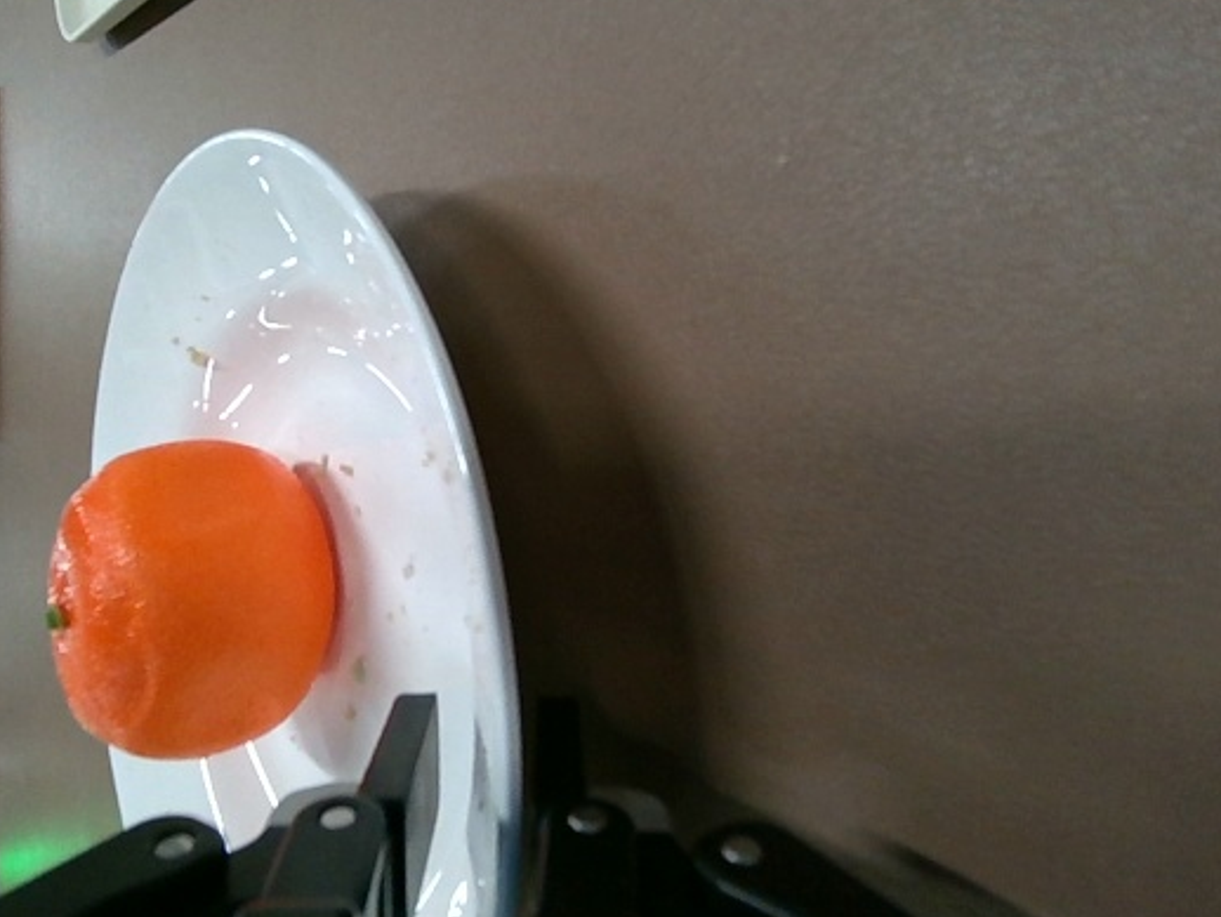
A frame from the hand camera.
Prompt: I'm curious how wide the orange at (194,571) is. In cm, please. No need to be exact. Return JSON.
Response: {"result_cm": 6}

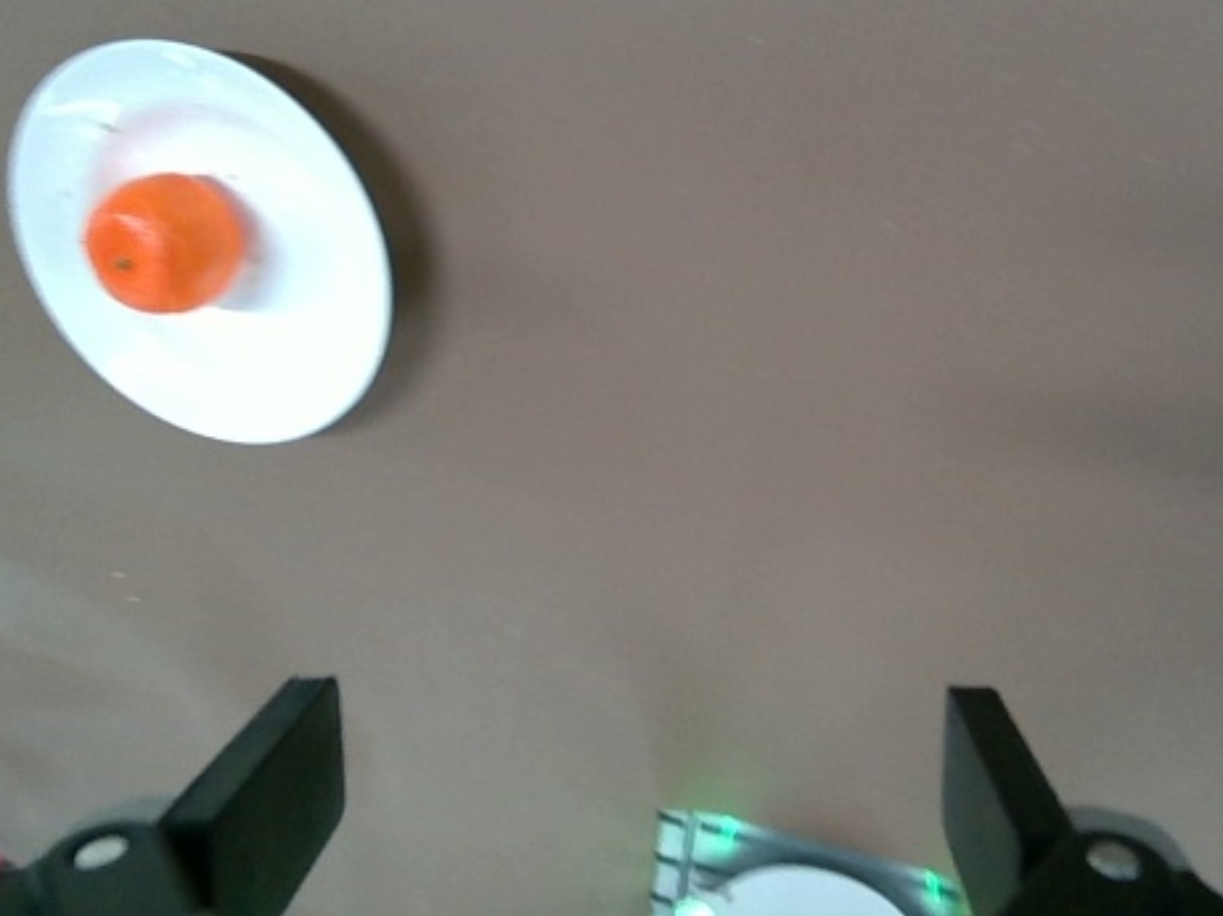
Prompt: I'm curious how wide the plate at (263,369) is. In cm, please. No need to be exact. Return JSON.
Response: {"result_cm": 23}

